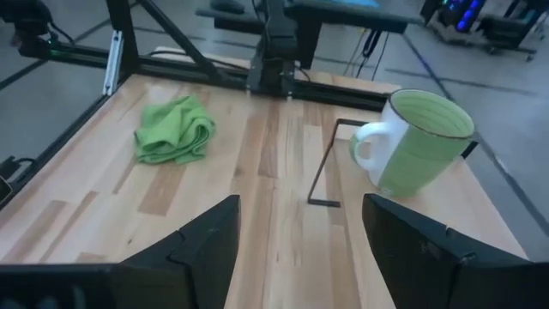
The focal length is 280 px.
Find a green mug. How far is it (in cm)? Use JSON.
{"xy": [435, 142], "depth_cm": 26.1}
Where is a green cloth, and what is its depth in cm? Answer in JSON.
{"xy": [174, 133], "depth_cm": 51.7}
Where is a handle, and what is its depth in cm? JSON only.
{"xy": [372, 129], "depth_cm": 28.2}
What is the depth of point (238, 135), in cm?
60.5
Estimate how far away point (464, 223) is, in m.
0.317
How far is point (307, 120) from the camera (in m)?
0.680
